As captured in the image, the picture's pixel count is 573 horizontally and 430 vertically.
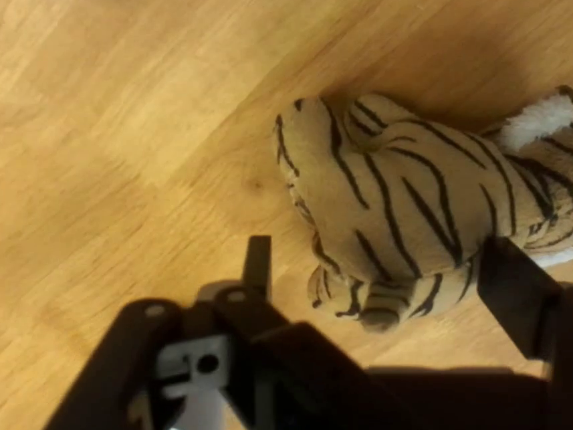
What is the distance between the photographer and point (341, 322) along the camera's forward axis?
268mm

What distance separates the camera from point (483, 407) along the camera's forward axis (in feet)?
0.28

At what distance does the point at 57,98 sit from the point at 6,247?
87mm

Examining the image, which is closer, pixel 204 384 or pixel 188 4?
pixel 204 384

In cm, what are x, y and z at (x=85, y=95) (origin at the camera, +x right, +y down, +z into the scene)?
(-8.9, -5.3, 21.6)

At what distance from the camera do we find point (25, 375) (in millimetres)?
290

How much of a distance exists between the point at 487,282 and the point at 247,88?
0.12 meters

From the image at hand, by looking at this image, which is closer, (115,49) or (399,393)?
(399,393)

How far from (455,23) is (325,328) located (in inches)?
6.48

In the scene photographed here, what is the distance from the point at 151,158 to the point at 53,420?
160 mm

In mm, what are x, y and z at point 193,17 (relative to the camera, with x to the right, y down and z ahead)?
(-38, -81, 201)

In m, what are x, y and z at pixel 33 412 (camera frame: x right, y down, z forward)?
(-0.155, 0.121, 0.303)

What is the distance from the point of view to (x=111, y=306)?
0.27 meters

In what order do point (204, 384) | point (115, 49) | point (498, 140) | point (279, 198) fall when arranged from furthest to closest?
point (279, 198), point (115, 49), point (498, 140), point (204, 384)

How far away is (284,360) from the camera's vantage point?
0.09 metres

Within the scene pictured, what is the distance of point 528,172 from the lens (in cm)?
16.8

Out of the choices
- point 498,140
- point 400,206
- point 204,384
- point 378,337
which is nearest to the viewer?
point 204,384

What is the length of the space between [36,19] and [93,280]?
0.424 ft

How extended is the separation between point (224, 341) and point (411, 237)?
0.245 feet

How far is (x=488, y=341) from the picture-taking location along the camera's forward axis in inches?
10.66

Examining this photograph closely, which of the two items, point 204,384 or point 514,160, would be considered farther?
point 514,160

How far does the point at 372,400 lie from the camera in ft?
0.25

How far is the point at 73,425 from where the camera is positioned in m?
0.08
